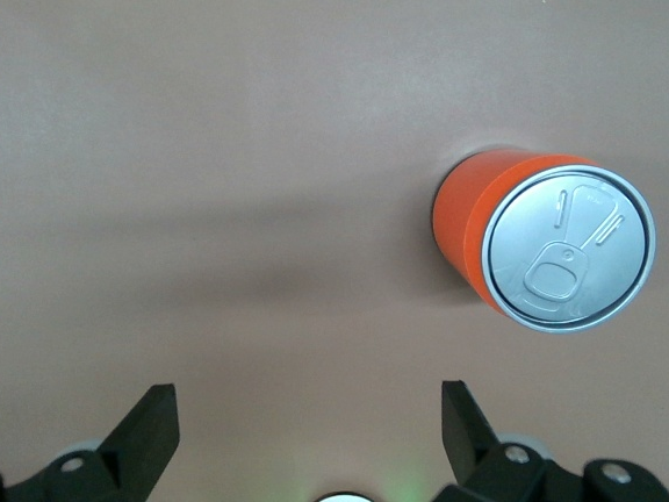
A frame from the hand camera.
- how far in front of the tool tip is the can, along the approach
Use cm. A rough figure will do. Return JSON.
- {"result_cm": 26}
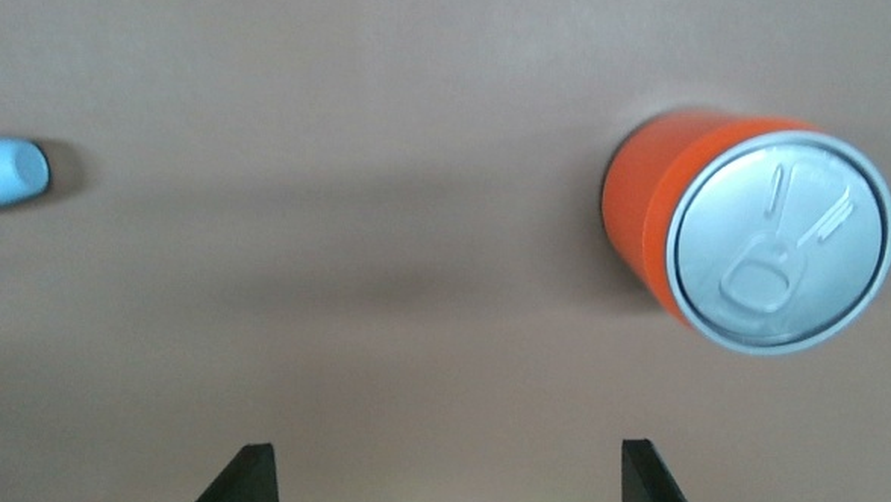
- how far in front of the tool tip is the can @ (752, 222), along the approach
Use cm. A rough figure will do. Return JSON.
- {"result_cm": 26}
